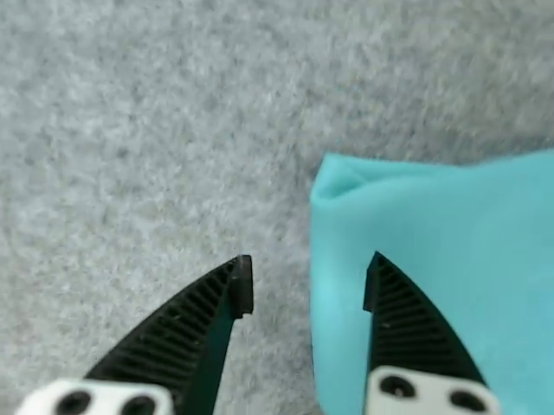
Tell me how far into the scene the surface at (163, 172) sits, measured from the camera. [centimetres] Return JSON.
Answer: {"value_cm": 15.0}
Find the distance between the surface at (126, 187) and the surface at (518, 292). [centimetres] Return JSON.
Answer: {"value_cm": 16.7}
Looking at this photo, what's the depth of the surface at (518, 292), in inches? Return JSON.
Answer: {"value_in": 6.6}
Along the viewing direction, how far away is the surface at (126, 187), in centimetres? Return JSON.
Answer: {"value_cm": 15.1}
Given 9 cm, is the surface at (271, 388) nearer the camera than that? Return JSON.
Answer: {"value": false}
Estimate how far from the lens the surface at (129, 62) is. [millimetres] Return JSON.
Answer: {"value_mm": 137}
